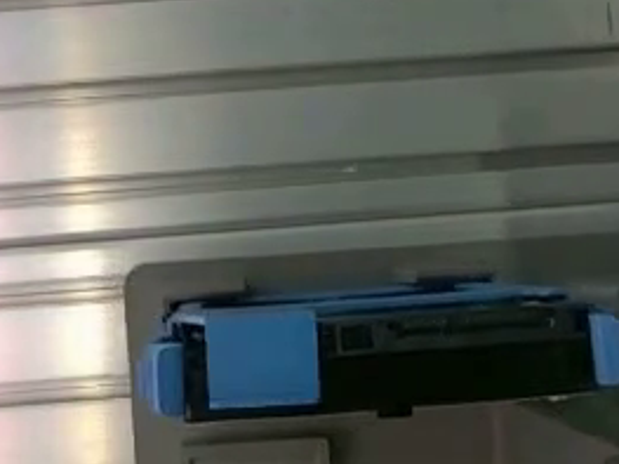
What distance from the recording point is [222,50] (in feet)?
1.251

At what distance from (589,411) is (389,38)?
0.561 ft

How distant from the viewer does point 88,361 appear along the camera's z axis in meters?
0.372

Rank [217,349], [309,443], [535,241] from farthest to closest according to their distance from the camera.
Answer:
[535,241] → [309,443] → [217,349]

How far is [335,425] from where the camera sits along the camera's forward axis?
14.57 inches

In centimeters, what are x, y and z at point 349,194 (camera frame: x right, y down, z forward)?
(1.6, -1.5, 38.4)

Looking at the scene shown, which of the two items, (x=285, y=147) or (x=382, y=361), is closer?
(x=382, y=361)

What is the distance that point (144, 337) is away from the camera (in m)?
0.365

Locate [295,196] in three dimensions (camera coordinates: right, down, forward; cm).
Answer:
(-0.6, -1.4, 38.2)

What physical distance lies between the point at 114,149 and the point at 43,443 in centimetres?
12.2

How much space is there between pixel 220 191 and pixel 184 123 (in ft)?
0.103

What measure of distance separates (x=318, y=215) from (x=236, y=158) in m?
0.041

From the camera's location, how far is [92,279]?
373mm

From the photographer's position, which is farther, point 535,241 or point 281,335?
point 535,241

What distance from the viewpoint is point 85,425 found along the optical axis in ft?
1.217

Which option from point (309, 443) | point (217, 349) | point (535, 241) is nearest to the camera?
point (217, 349)

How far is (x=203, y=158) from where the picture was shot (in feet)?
1.244

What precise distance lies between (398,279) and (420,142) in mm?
57

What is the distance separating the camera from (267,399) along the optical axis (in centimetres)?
21.8

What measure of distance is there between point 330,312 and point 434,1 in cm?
19.9

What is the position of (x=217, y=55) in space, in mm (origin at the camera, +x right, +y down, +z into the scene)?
(-38, -72, 381)

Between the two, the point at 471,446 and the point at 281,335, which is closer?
the point at 281,335

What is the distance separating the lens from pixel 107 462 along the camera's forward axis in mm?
371
